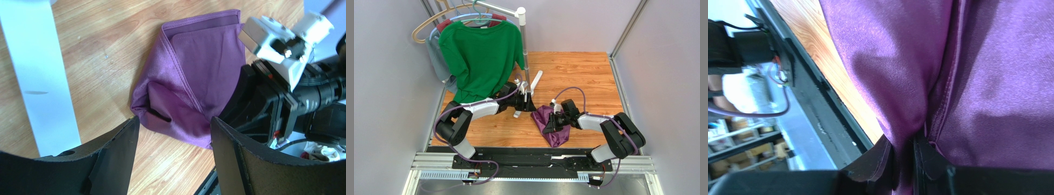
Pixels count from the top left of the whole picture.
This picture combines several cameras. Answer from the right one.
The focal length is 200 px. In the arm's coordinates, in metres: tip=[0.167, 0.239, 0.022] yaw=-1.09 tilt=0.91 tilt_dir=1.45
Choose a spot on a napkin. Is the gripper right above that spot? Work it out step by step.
Napkin: pixel (1009, 70)
Where the gripper would land: (906, 131)
Offset right in the image: about 0.063 m
Offset up in the image: about 0.056 m
Image right, in the arm's axes = (cos(yaw), sin(yaw)) = (cos(-1.09), sin(-1.09)) = (0.462, -0.887)
Image up, in the arm's axes = (-sin(yaw), cos(yaw)) = (0.887, 0.462)
Move = offset right * image right + offset up * image up = 0.063 * (0.462, -0.887) + 0.056 * (0.887, 0.462) = (0.079, -0.030) m
New position = tip + move = (0.167, 0.239) + (0.079, -0.030) = (0.246, 0.209) m
Length of the move = sqrt(0.079^2 + (-0.030)^2) = 0.085 m
Lined up (within 0.02 m)? 0.085 >= 0.02, so no
